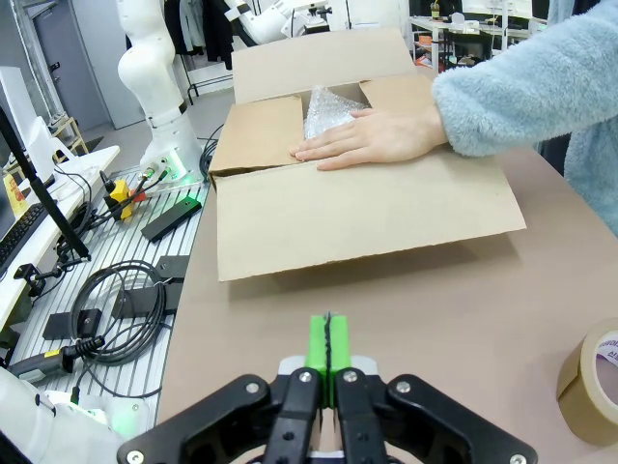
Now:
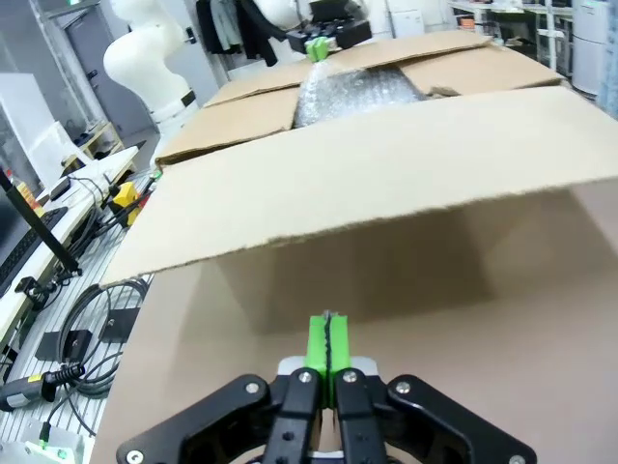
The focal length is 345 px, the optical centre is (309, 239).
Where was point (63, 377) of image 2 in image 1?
[84, 349]
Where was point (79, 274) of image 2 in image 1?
[88, 260]
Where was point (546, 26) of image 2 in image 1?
[500, 47]
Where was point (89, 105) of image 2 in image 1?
[52, 99]
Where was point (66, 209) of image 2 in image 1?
[55, 201]
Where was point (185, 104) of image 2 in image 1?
[181, 112]
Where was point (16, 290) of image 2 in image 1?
[15, 277]
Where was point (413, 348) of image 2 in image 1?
[385, 292]
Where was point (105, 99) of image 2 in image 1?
[64, 92]
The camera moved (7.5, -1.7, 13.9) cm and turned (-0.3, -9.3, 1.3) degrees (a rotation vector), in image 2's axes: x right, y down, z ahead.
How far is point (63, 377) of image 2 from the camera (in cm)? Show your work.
Match in image 1: (84, 349)
Lens distortion: too large to triangulate
Estimated depth ≈ 39.9 cm
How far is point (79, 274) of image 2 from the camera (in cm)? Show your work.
Match in image 1: (88, 260)
Lens distortion: too large to triangulate
Estimated depth ≈ 52.9 cm
